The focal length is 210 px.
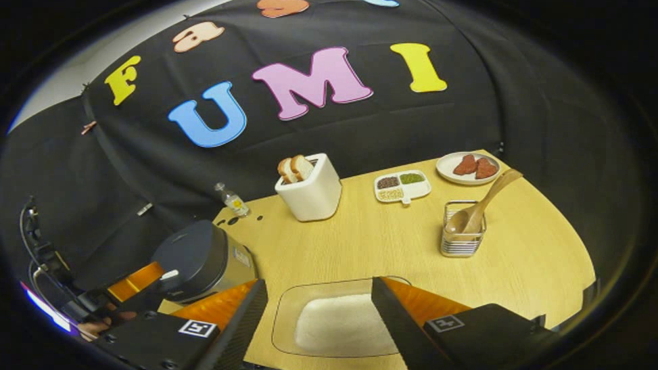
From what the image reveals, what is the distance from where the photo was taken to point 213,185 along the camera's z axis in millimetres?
828

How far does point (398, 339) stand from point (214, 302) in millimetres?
114

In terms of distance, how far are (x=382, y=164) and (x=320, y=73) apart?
0.463 metres

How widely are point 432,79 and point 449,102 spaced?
0.124 meters

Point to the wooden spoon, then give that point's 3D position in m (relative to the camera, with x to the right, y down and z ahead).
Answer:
(479, 207), at (0.258, 0.029, 0.269)

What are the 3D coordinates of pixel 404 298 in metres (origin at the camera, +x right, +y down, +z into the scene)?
(0.048, 0.076, 0.099)

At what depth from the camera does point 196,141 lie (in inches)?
27.35

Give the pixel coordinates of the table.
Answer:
(531, 251)

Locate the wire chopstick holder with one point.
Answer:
[462, 237]

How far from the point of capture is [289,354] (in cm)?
23.4

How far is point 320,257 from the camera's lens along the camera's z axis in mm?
460

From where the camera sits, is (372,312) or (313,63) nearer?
(372,312)

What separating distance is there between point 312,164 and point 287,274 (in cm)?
36.5

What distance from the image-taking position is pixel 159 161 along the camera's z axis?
26.24 inches

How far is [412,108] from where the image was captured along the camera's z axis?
0.648 meters

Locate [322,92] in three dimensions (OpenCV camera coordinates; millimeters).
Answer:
(-16, -361, 624)

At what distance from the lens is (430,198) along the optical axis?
514mm

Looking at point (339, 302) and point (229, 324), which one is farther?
point (339, 302)

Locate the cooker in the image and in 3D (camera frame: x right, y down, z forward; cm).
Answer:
(199,262), at (-24.2, 15.4, 29.6)

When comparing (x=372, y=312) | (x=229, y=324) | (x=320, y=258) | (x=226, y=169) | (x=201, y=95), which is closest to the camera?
(x=229, y=324)

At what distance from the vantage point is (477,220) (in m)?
0.272
